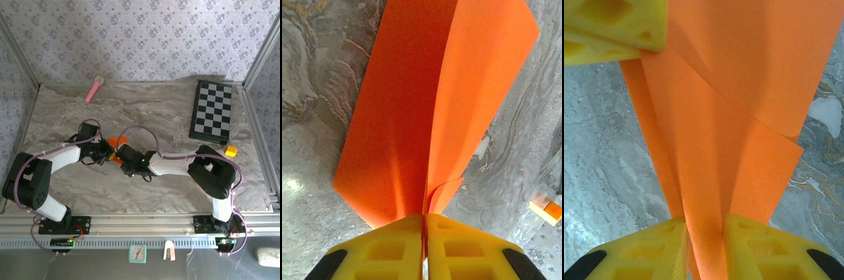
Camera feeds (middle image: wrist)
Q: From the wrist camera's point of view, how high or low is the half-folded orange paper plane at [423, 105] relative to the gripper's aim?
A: Up by 4.5 cm.
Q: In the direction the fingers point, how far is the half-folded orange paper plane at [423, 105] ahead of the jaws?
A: 1.8 cm.
